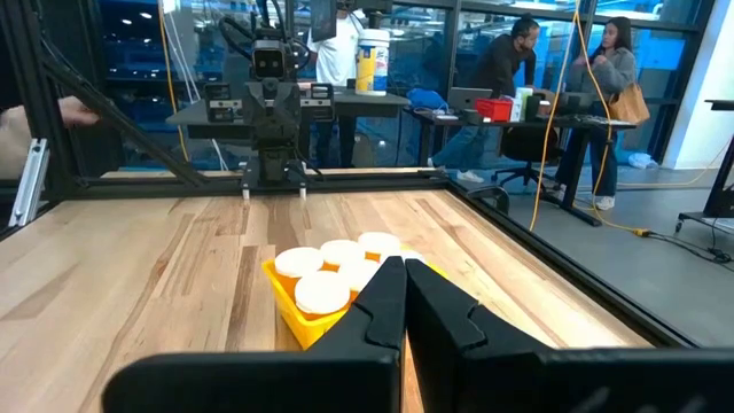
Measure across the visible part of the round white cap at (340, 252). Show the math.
Physical size ≈ 4.2 cm
Edges: (321, 252), (364, 252)
Apparent size = 364 - 321 = 43 px
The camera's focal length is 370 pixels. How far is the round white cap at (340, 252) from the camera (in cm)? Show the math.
Depth = focal length × physical size / apparent size = 370 × 4.2 / 43 = 36.1 cm
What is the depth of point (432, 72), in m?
3.530
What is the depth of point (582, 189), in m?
3.401
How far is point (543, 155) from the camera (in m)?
3.038
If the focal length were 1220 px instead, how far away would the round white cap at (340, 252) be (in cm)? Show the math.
Depth = focal length × physical size / apparent size = 1220 × 4.2 / 43 = 119.2 cm
